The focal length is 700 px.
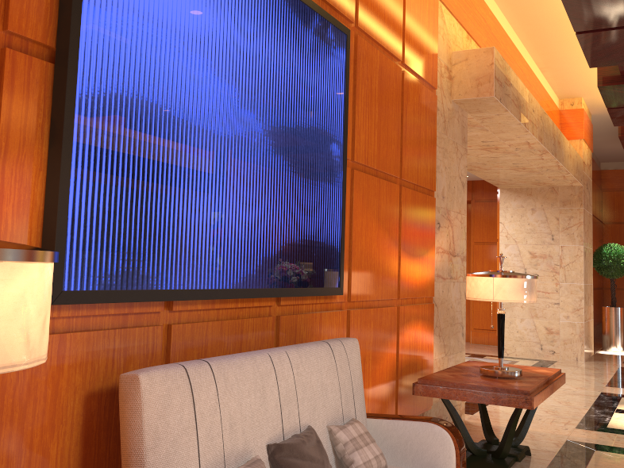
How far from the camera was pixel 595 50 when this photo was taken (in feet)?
20.4

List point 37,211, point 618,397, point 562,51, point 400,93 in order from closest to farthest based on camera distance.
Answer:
point 37,211 → point 400,93 → point 618,397 → point 562,51

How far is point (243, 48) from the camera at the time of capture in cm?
288

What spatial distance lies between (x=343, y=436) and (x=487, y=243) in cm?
1076

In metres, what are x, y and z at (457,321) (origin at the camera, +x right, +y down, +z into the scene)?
(1.24, 0.75, 6.10)

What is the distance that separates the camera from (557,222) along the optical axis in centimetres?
1142

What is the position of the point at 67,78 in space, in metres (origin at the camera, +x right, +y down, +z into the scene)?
(-0.72, -0.46, 2.02)

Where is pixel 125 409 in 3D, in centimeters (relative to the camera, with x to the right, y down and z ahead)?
(-55, 52, 208)

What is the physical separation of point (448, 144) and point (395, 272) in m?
1.71

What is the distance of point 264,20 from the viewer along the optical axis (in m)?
3.03

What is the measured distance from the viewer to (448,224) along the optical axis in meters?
5.86

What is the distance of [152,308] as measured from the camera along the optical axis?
2.47 m

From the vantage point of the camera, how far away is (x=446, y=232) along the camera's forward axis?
5.82m

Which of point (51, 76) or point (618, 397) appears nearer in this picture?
point (51, 76)

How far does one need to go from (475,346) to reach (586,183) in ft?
11.4

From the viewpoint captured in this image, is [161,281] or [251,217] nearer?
[161,281]

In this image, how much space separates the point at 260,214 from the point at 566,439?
154 inches

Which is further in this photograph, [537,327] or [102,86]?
[537,327]

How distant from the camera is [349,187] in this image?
13.0 feet

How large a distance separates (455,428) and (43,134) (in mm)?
2268

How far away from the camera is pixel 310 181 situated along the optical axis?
11.3 ft

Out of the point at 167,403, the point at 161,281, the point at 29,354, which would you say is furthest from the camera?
the point at 161,281

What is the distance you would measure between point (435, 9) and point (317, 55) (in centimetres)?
230
